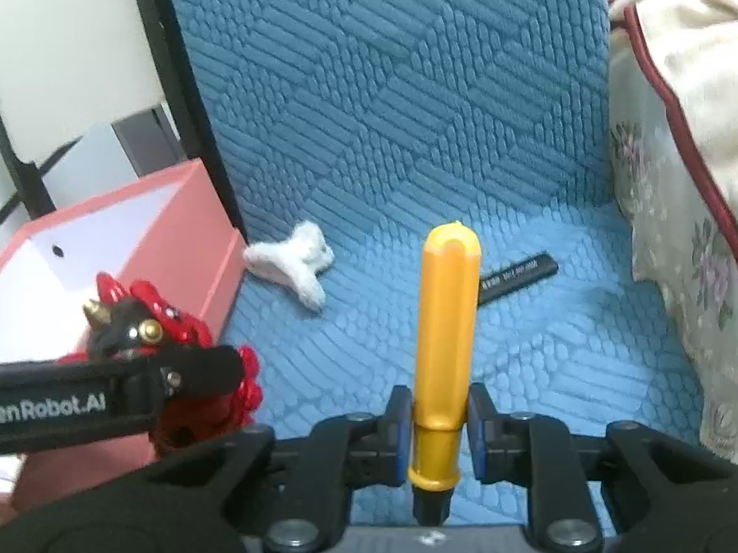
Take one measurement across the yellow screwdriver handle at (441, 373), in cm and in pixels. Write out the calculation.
Physical span ≈ 1.5 cm
Opposite edges: (415, 372), (470, 375)
Span in the image = √((470 − 415)² + (375 − 372)²) = 55 px
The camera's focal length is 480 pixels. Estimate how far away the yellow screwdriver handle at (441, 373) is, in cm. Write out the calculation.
Depth = focal length × physical span / span in the image = 480 × 1.5 / 55 = 13.1 cm
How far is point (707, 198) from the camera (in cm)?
23.0
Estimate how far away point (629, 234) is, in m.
0.393
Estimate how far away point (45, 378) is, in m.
0.080
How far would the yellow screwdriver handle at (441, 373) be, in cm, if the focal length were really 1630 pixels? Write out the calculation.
Depth = focal length × physical span / span in the image = 1630 × 1.5 / 55 = 44.5 cm
